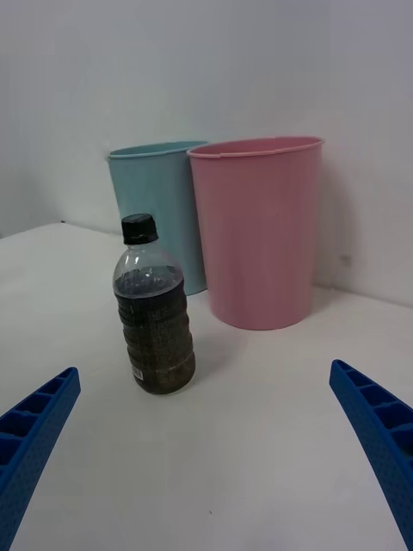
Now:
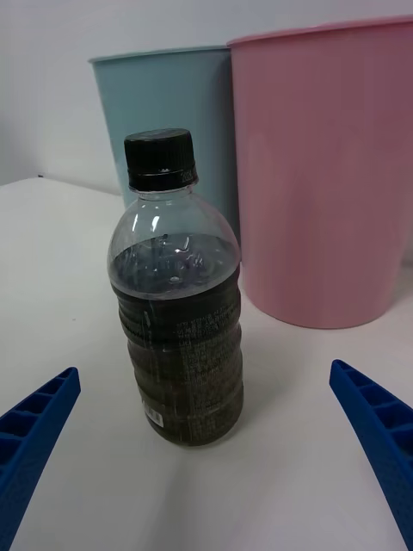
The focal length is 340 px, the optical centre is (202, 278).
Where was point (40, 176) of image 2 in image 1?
[63, 221]
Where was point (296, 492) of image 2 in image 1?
[218, 415]
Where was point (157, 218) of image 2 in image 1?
[138, 258]
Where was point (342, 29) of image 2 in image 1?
[239, 158]
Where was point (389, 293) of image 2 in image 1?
[302, 305]
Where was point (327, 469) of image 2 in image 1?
[239, 404]
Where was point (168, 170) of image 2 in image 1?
[142, 235]
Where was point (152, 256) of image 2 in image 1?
[135, 278]
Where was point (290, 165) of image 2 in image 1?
[224, 225]
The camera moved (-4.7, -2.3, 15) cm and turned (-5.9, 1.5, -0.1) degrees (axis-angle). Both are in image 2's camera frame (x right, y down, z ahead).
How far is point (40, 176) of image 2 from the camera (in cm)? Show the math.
Match in image 1: (63, 221)
Lens distortion: small
Corrected for the turn = (63, 221) rotated by (5.9, -1.5, 0.1) degrees = (49, 183)
Disparity in x = 49 - 40 = 9 px, too small to triangulate
Depth: about 85.7 cm
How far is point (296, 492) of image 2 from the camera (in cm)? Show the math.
Match in image 1: (218, 415)
Lens distortion: too large to triangulate
Depth: about 18.9 cm
